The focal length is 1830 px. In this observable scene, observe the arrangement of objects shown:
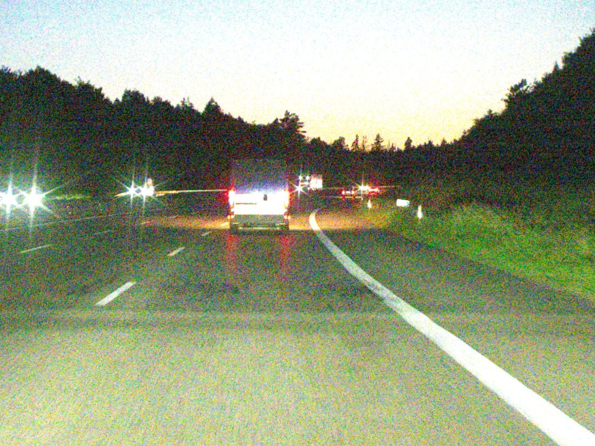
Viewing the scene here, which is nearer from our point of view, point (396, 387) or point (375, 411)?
point (375, 411)

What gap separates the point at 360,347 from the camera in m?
16.7

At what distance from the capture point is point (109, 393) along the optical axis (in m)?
12.9

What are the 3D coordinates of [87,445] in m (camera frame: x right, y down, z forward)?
(-1.21, 1.27, 10.51)

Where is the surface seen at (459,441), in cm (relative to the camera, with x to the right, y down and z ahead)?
(95, 127, 1073)

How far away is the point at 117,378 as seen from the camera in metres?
13.8

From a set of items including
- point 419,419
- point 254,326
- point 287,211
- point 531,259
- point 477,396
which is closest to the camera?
point 419,419

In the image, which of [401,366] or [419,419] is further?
[401,366]

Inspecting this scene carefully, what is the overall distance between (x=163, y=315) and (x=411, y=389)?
7.46 metres

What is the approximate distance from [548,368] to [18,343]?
4.90 m

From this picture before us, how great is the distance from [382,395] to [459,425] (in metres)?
1.66

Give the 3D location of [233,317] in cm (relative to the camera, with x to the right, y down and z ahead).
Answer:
(-71, 105, 2032)

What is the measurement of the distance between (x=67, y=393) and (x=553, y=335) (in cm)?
684

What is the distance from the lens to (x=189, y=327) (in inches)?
733

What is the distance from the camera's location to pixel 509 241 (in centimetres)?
3975

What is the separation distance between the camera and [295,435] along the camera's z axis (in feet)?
35.8

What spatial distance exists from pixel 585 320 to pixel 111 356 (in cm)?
666

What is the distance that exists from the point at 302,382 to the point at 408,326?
17.7 feet

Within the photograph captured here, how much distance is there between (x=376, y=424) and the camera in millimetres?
11544

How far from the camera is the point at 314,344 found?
55.3ft

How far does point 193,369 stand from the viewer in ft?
47.9

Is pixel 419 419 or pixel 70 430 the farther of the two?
pixel 419 419

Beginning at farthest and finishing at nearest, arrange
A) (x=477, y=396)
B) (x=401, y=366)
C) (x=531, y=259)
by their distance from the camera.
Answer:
1. (x=531, y=259)
2. (x=401, y=366)
3. (x=477, y=396)
